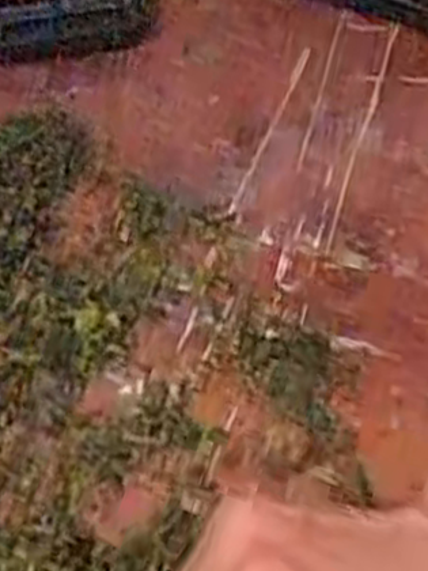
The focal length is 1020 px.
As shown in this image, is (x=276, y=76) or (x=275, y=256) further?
(x=276, y=76)

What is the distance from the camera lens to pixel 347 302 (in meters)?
0.573

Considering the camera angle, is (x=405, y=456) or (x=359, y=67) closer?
(x=405, y=456)

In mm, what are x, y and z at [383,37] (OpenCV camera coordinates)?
(110, -160, 651)

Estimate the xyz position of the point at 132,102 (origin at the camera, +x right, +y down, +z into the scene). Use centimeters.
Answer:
(-5.2, -11.6, 64.5)

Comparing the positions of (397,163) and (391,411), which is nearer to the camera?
(391,411)

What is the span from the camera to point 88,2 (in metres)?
0.661

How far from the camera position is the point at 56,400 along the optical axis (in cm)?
54.7

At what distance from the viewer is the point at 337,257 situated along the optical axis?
0.588 metres

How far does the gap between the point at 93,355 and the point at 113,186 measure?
10.8 centimetres

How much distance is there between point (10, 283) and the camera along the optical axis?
568mm

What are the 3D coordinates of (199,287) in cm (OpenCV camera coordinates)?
(-0.8, 0.1, 57.7)

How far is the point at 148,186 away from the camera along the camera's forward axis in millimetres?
611

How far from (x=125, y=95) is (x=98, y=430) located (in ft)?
0.726

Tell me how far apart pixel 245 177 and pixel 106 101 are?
0.107 metres

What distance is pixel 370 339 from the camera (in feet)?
1.852

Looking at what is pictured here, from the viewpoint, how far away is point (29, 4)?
0.656 metres

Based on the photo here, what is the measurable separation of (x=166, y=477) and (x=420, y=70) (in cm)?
30.3

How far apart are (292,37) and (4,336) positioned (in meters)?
0.266

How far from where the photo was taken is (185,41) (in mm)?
664

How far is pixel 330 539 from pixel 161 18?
426 millimetres
